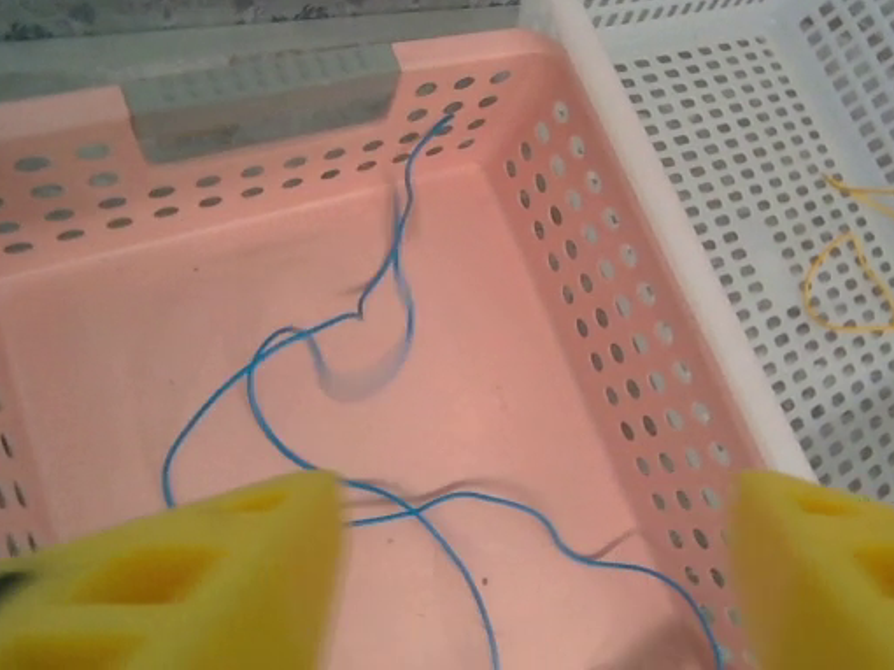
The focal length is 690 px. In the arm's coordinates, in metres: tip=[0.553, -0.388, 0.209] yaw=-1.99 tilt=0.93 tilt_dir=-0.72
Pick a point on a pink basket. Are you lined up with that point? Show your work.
Pink basket: at (62, 179)
Where the gripper would land if lowered straight down: (349, 541)
Error right in the image ~ -0.100 m
Error up in the image ~ 0.094 m
Image right, in the arm's axes = (cos(yaw), sin(yaw)) = (cos(-1.99), sin(-1.99)) = (-0.407, -0.913)
Image up, in the arm's axes = (-sin(yaw), cos(yaw)) = (0.913, -0.407)
Move = error right * image right + error up * image up = -0.100 * (-0.407, -0.913) + 0.094 * (0.913, -0.407) = (0.127, 0.053) m
Target = tip + move = (0.553, -0.388) + (0.127, 0.053) = (0.680, -0.335) m
Length of the move = sqrt(0.127**2 + 0.053**2) = 0.138 m
Lined up (within 0.02 m)? 0.138 >= 0.02, so no
